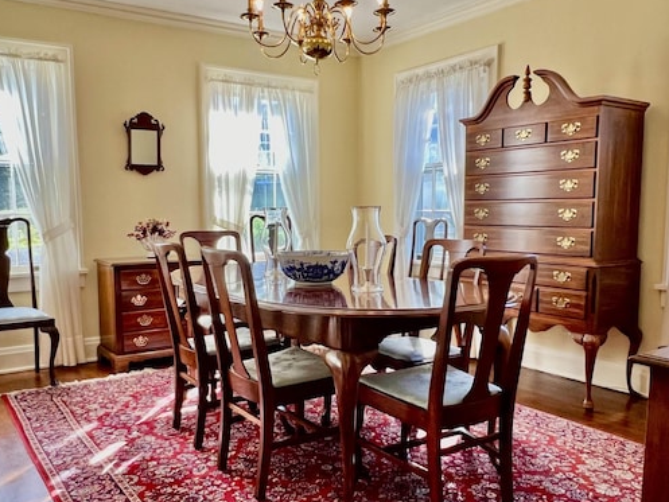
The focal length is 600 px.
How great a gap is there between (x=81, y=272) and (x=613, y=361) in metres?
3.70

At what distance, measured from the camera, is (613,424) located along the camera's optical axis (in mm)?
3142

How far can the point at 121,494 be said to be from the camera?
2314 millimetres

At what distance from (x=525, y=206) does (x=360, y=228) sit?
1509mm

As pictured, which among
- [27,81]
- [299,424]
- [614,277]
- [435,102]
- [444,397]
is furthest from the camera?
[435,102]

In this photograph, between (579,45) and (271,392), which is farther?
(579,45)

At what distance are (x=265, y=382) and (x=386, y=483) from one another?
0.67 m

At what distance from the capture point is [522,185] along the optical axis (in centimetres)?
374

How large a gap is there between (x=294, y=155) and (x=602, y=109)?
2.69m

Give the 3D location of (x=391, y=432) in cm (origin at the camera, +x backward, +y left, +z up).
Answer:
(-301, -29, -92)

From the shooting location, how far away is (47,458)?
2656 mm

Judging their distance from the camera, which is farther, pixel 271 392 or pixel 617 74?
pixel 617 74

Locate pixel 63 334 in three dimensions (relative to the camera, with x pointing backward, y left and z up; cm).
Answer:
(-431, 197, -61)

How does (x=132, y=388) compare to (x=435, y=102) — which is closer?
(x=132, y=388)

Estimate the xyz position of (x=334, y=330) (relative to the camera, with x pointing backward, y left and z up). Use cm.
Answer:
(-210, 0, -28)

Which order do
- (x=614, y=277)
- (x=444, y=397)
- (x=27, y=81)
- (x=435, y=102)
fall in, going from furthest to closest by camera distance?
(x=435, y=102)
(x=27, y=81)
(x=614, y=277)
(x=444, y=397)

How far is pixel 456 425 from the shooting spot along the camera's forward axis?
2071mm

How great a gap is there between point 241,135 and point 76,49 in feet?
4.50

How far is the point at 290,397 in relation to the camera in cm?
231

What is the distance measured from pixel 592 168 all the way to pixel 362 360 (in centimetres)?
203

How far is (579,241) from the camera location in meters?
3.43

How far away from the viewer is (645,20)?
3611 millimetres

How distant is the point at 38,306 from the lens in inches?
166
